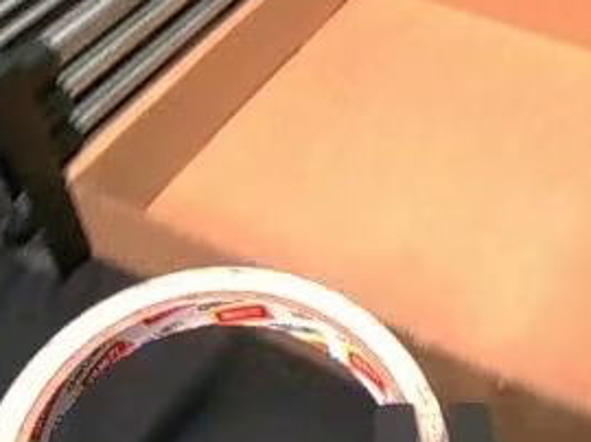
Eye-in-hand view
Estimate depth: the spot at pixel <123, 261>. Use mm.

Estimated at 303mm.

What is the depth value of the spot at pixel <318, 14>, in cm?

Roughly 38.3cm from the viewpoint.

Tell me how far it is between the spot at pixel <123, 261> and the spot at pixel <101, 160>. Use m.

0.036m

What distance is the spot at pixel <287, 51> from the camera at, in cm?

37.1cm, roughly.

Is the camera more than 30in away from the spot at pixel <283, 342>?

Nope.

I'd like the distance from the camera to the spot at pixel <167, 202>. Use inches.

Estimated at 12.8in.

